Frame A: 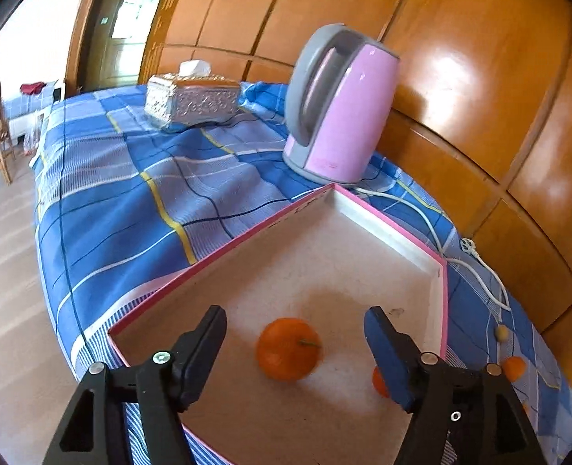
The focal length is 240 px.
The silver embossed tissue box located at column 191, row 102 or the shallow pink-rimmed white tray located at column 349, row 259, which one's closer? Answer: the shallow pink-rimmed white tray
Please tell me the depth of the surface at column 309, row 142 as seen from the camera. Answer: about 336 millimetres
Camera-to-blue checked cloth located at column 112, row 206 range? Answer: about 190 millimetres
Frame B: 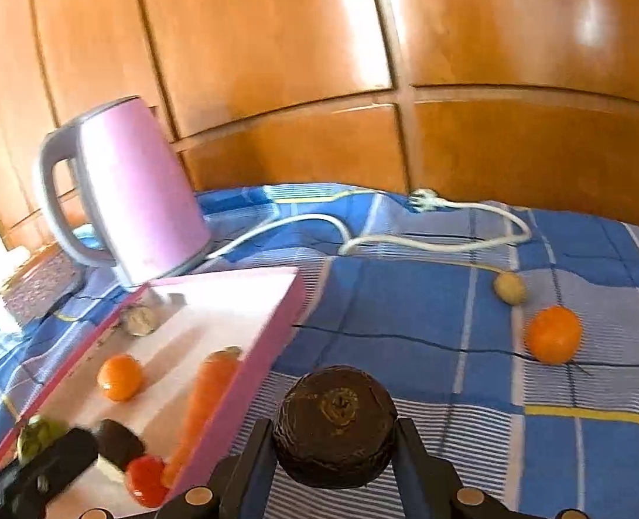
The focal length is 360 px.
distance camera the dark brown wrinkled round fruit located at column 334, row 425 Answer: about 99 millimetres
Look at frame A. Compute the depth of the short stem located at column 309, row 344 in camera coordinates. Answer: about 122 millimetres
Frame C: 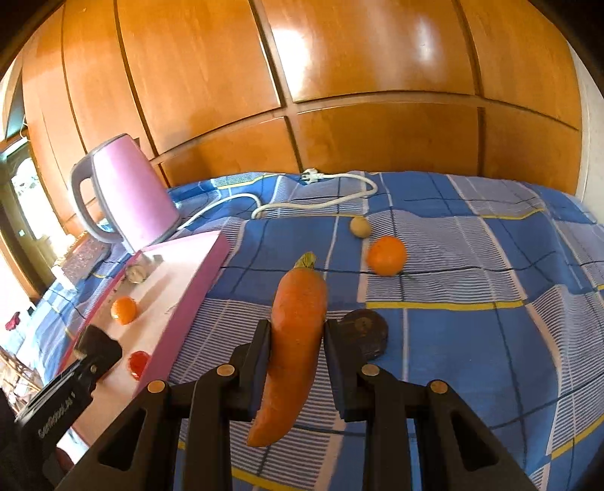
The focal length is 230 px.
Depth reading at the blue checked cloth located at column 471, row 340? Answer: about 138 millimetres
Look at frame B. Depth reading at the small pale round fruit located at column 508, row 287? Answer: about 259 millimetres
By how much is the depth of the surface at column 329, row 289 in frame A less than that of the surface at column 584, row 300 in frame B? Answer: 32 millimetres
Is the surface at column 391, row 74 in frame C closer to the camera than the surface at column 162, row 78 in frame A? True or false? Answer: true
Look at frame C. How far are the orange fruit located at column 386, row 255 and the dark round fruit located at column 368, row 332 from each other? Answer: about 84 millimetres
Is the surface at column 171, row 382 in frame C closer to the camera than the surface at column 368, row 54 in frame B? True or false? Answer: true
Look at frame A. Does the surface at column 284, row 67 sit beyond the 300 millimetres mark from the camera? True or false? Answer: true
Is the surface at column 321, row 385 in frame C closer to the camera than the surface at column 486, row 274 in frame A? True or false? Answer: true
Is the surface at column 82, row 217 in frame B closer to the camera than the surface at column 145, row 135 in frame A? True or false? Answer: false
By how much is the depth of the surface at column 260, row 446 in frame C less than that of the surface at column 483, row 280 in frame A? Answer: 242 millimetres
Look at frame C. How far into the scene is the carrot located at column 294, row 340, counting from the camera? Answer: about 102 millimetres
